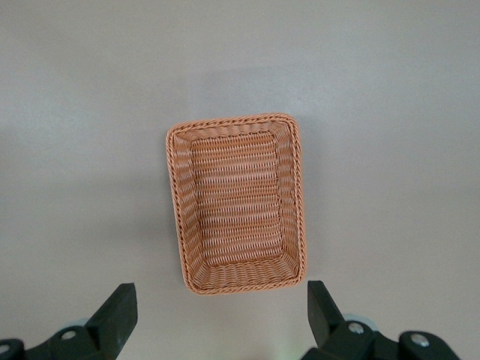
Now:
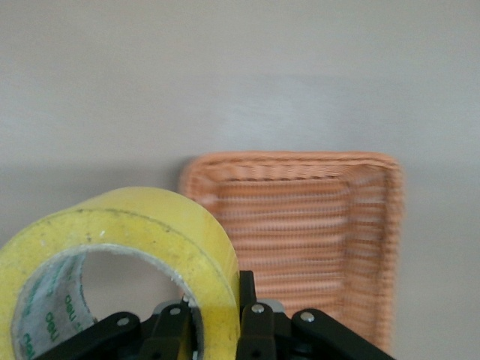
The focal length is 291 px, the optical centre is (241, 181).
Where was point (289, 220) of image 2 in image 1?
[238, 163]
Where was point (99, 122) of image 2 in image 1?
[120, 112]
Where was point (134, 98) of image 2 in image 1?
[138, 96]
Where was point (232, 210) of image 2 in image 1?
[201, 159]
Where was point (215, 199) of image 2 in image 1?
[189, 152]
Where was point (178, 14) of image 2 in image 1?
[157, 43]
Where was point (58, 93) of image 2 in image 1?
[97, 98]
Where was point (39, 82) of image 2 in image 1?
[86, 93]
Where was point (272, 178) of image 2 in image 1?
[224, 135]
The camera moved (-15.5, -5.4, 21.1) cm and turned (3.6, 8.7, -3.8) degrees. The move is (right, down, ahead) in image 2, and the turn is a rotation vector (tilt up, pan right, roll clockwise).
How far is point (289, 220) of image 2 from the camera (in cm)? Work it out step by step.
Same point in image 1: (238, 163)
Lens distortion: small
Corrected for the turn = (238, 163) rotated by (-3.6, -8.7, 3.8) degrees = (194, 180)
Parallax in x = 194 - 289 = -95 px
Pixels from centre = 194 - 241 = -47 px
Depth = (focal length × move right - pixels from centre × move ahead) / parallax = (291 × (-15.5) - (-47) × 21.1) / (-95) = (-4510.5 - (-991.7)) / (-95) = -3518.8 / (-95) = 37.0 cm
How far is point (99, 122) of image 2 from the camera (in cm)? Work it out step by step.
Same point in image 1: (120, 112)
Lens distortion: small
Corrected for the turn = (120, 112) rotated by (-3.6, -8.7, 3.8) degrees = (71, 117)
Parallax in x = 71 - 99 = -28 px
Pixels from centre = 71 - 241 = -170 px
Depth = (focal length × move right - pixels from centre × move ahead) / parallax = (291 × (-15.5) - (-170) × 21.1) / (-28) = (-4510.5 - (-3587)) / (-28) = -923.5 / (-28) = 33.0 cm
